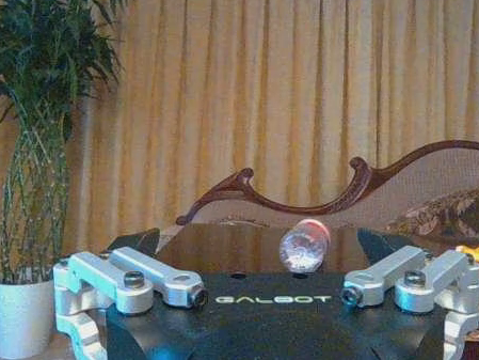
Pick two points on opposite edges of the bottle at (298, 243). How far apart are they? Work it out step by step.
Actual span ≈ 6.3 cm
Edges: (284, 236), (324, 256)
Span in pixels = √((324 - 284)² + (256 - 236)²) = 45 px
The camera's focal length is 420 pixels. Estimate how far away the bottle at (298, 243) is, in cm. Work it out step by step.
Distance from the camera = focal length × actual span / span in pixels = 420 × 6.3 / 45 = 58.8 cm
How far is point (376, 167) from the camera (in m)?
2.654
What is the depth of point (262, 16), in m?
2.715
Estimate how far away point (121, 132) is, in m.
2.722
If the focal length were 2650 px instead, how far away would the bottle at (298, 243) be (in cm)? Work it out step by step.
Distance from the camera = focal length × actual span / span in pixels = 2650 × 6.3 / 45 = 371.0 cm
